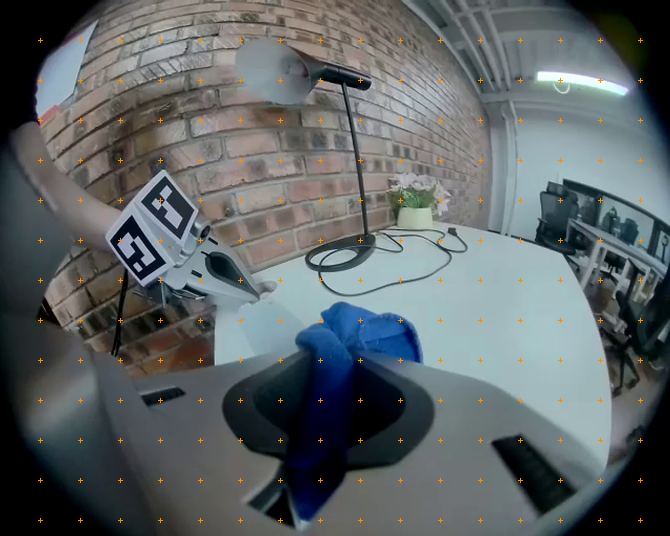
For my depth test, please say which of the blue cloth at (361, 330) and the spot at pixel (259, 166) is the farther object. The spot at pixel (259, 166).
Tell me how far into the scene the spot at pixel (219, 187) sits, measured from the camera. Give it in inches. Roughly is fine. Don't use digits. Ten inches.
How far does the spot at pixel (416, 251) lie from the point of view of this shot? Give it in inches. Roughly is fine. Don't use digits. Fourteen inches.
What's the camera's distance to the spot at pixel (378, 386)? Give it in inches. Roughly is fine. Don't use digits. Three inches.
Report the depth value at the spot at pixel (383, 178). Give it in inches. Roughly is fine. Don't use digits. Nineteen inches.
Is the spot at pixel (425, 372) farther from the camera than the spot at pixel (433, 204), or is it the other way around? The spot at pixel (433, 204).
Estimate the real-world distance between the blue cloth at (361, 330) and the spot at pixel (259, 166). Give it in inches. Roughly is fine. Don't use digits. Fourteen inches.
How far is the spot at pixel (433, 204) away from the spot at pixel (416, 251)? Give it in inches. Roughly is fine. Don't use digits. Ten inches.
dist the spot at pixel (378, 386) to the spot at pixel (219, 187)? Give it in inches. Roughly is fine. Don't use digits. Fifteen inches.
